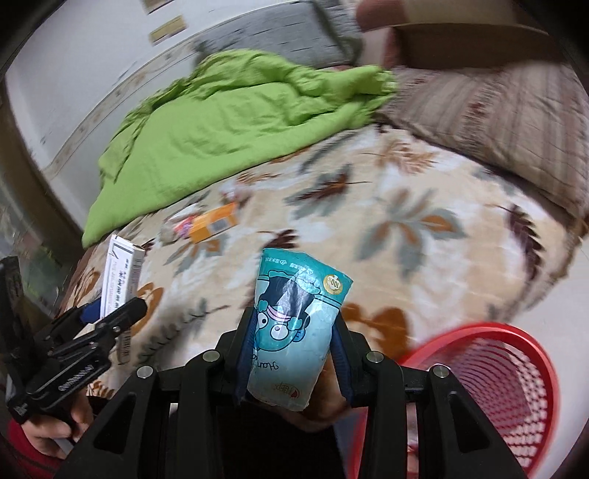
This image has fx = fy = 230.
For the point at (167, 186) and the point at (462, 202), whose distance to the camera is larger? The point at (167, 186).
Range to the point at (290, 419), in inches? 6.7 inches.
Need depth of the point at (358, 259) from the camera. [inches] 9.9 inches.
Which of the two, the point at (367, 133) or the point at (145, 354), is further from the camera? The point at (367, 133).
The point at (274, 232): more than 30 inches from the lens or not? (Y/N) N.
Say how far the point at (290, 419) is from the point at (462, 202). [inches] 13.5 inches.
